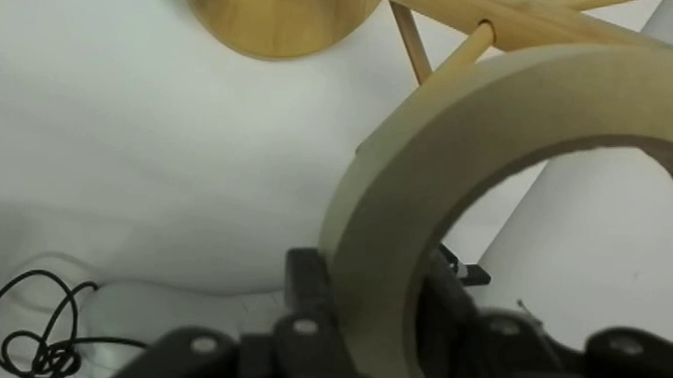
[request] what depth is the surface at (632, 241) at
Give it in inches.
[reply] about 25.1 in
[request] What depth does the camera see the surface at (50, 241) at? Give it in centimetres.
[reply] about 48.5 cm
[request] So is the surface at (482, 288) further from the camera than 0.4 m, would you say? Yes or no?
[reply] yes
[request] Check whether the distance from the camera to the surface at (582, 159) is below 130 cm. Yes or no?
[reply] yes
